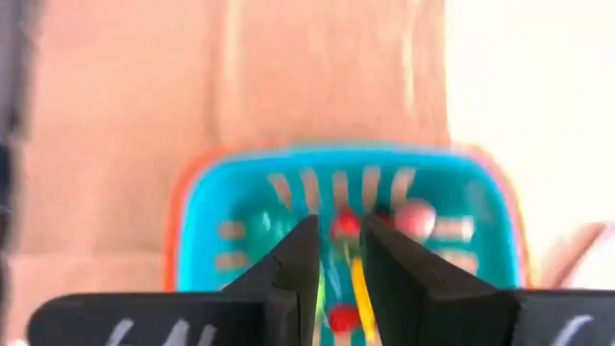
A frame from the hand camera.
**What depth does the camera see point x=245, y=98 at?
(A) 0.589 meters (B) 0.317 meters**
B

**0.1 meters — is point x=204, y=262 closer than that to the camera?
(A) Yes (B) No**
B

**Length of the straight line joining point x=537, y=284 and point x=204, y=262?
(A) 0.094 meters (B) 0.162 meters (C) 0.277 meters**
C

**depth from camera for point x=577, y=62
(A) 0.516 meters (B) 0.290 meters (C) 0.921 meters**
B

**Depth reading at point x=437, y=143?
(A) 0.583 meters (B) 2.304 meters (C) 1.159 meters (D) 0.293 meters**
D

**Estimate how far from the lens point x=586, y=160 is.
(A) 0.277 meters (B) 0.166 meters**
A

